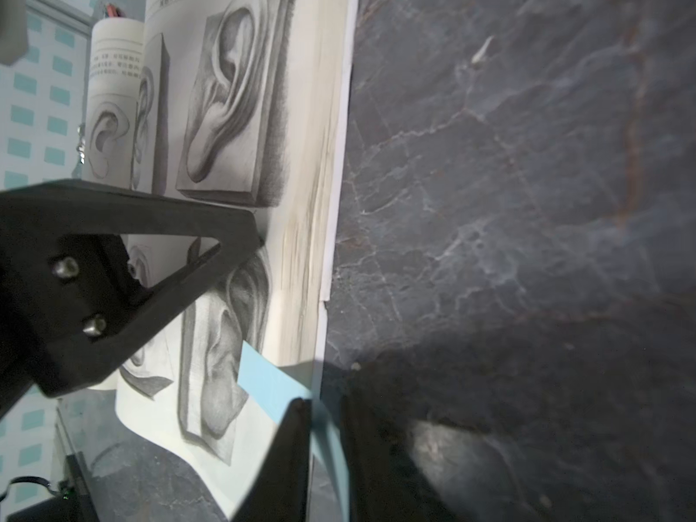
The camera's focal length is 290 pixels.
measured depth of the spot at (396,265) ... 94 millimeters.
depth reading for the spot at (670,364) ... 58 millimeters.
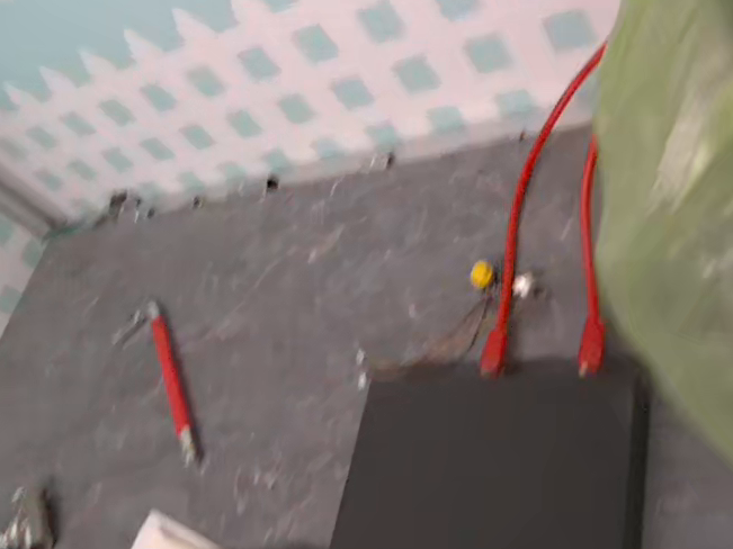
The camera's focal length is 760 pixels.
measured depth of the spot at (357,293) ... 541 millimeters.
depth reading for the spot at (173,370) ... 604 millimeters.
